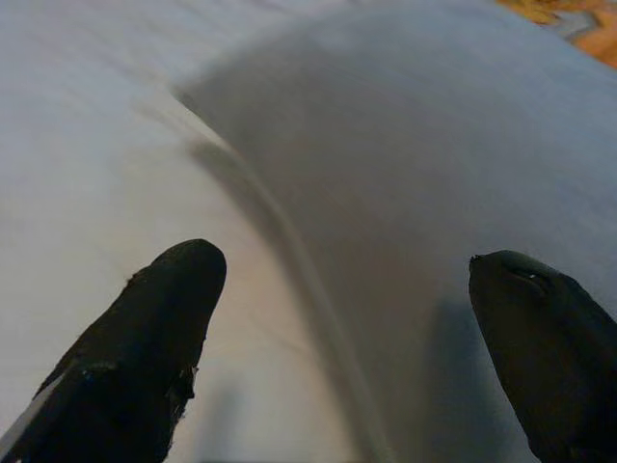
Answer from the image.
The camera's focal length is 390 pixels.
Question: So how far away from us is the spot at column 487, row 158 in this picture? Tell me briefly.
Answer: The camera sees the spot at column 487, row 158 at a depth of 6.3 inches.

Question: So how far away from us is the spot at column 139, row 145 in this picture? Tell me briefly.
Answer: The camera sees the spot at column 139, row 145 at a depth of 12.5 inches.

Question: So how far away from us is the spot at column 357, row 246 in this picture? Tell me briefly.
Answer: The camera sees the spot at column 357, row 246 at a depth of 6.4 inches.

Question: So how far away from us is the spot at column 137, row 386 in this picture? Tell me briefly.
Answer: The camera sees the spot at column 137, row 386 at a depth of 2.4 inches.

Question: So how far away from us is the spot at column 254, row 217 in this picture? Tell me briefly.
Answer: The camera sees the spot at column 254, row 217 at a depth of 11.3 inches.

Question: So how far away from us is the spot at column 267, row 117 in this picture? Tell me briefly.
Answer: The camera sees the spot at column 267, row 117 at a depth of 8.5 inches.

